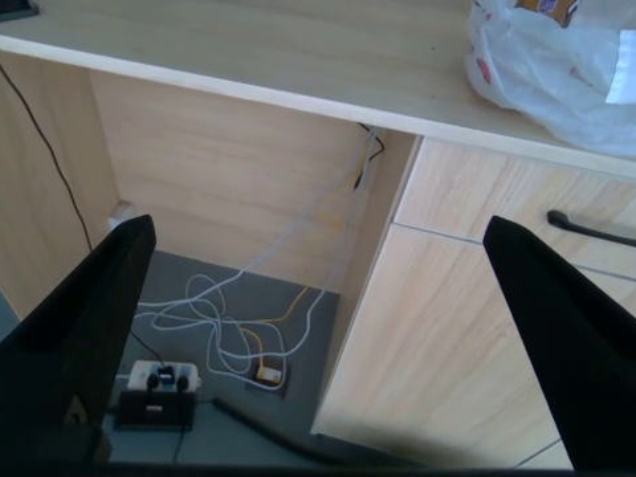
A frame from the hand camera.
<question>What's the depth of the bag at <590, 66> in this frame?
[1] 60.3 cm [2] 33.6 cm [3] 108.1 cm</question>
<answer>2</answer>
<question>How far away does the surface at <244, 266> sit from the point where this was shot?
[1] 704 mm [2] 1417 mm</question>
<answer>2</answer>
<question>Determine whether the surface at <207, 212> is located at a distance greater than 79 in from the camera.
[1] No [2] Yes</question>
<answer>1</answer>
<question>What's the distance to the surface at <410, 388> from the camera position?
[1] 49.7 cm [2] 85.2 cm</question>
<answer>2</answer>
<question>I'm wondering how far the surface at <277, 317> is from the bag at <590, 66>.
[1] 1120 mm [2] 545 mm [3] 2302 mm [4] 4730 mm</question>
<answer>1</answer>
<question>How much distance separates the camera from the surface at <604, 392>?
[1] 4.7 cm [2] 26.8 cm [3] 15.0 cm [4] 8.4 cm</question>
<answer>4</answer>
